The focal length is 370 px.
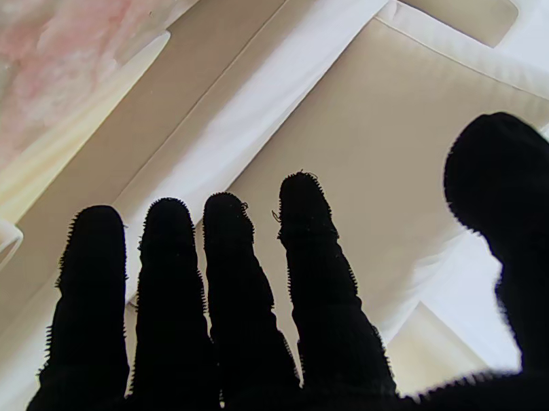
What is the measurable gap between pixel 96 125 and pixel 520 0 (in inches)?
18.97

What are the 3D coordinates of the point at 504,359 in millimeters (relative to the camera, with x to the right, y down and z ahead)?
(252, 169, 434)

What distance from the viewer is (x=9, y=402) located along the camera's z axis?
1.033 ft

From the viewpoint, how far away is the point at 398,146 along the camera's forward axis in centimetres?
38.9

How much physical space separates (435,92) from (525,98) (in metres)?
0.094

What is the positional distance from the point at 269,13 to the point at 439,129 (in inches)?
8.33

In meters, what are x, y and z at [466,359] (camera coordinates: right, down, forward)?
(0.207, 0.167, 0.426)

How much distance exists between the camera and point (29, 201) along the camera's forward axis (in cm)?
34.5

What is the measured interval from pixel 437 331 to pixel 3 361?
0.421 metres

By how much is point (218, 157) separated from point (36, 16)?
0.186 metres

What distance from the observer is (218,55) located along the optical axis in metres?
0.368

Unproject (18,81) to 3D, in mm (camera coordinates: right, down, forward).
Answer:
(-197, -96, 265)

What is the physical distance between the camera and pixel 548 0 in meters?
0.441

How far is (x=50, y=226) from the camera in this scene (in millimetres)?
332

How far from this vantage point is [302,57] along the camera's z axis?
1.250 ft

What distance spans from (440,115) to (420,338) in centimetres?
23.8

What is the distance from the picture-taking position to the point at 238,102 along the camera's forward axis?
367 mm

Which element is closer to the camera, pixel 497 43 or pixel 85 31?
pixel 85 31

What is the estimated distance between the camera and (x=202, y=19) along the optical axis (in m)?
0.376
